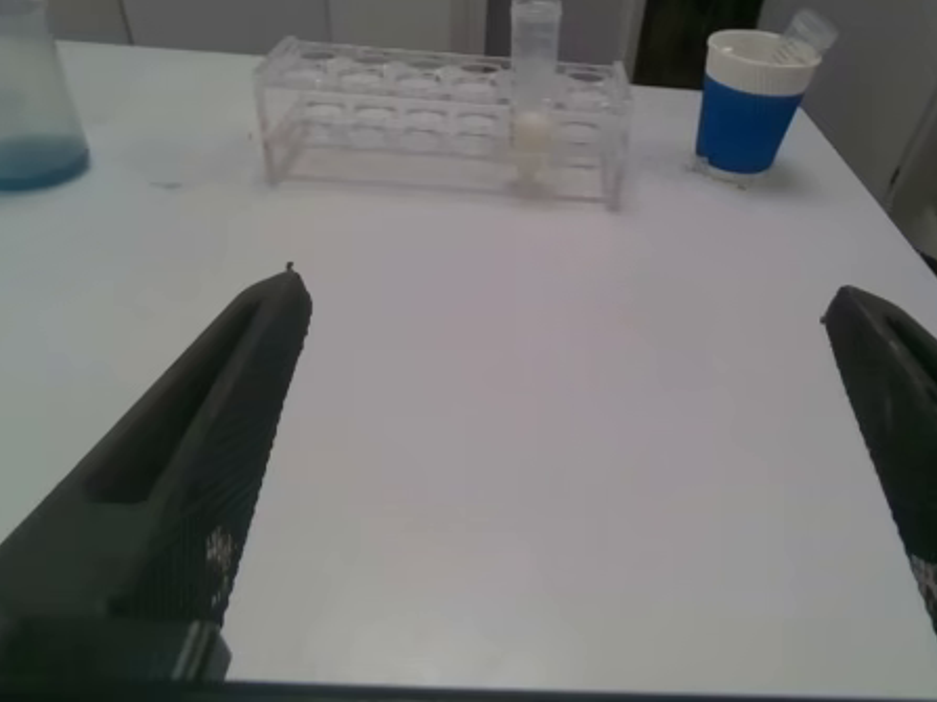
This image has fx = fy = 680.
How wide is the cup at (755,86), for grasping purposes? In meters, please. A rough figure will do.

About 0.06 m across.

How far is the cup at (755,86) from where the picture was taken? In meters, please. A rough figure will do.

About 0.45 m.

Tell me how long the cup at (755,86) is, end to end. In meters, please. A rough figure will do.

It measures roughly 0.11 m.

